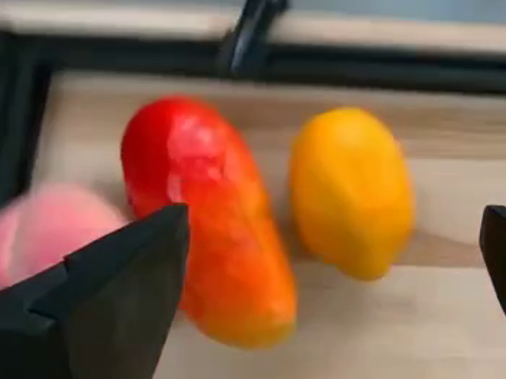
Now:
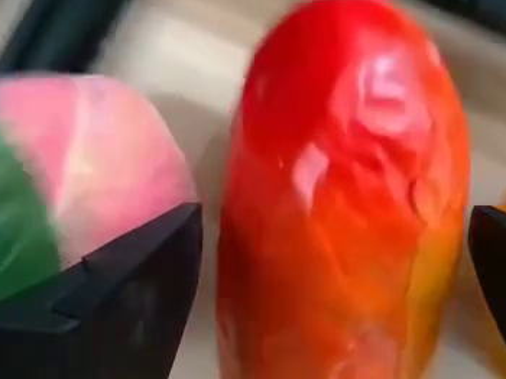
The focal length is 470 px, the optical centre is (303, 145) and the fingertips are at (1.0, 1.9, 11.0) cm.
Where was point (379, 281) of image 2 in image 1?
[228, 216]
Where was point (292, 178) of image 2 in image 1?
[168, 195]
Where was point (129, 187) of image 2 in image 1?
[83, 230]
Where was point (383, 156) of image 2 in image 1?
[203, 164]
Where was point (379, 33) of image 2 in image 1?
[182, 113]
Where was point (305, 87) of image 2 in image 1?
[153, 151]
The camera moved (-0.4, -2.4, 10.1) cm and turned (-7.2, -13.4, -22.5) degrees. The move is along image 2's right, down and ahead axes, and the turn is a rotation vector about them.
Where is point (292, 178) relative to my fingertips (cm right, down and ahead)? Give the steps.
Same point in image 1: (168, 195)
Lens distortion: small
With the camera's turn undone = (168, 195) rotated by (7.2, 13.4, 22.5) degrees = (282, 104)
Parallax in y = 104 - 178 = -74 px
Pixels from centre = 104 - 145 = -41 px
Depth = (focal length * move down - pixels from centre * move ahead) / parallax = (470 * (-2.4) - (-41) * 10.1) / (-74) = (-1128 - (-414.1)) / (-74) = -713.9 / (-74) = 9.6 cm
Right of the camera = (x - centre x) * depth / focal length = (292 - 303) * 9.6 / 470 = -0.2 cm
Down from the camera = (y - centre y) * depth / focal length = (178 - 145) * 9.6 / 470 = 0.7 cm
Offset = (right, down, depth) - fingertips = (-0.2, 0.7, 9.6) - (1.0, 1.9, 11.0) = (-1.2, -1.2, -1.4) cm
Between the fingers? maybe
